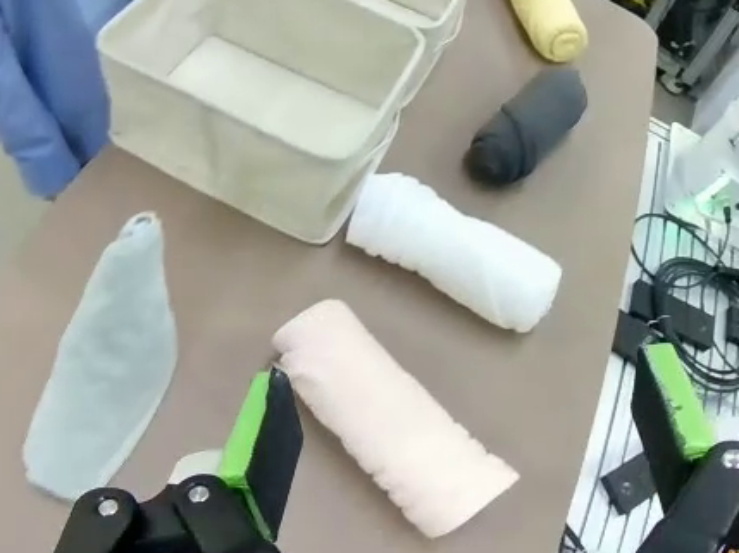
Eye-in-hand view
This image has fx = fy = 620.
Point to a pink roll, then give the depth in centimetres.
column 393, row 431, 46.8 cm

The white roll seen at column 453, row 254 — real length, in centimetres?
21.0 cm

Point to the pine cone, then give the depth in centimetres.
pine cone not found

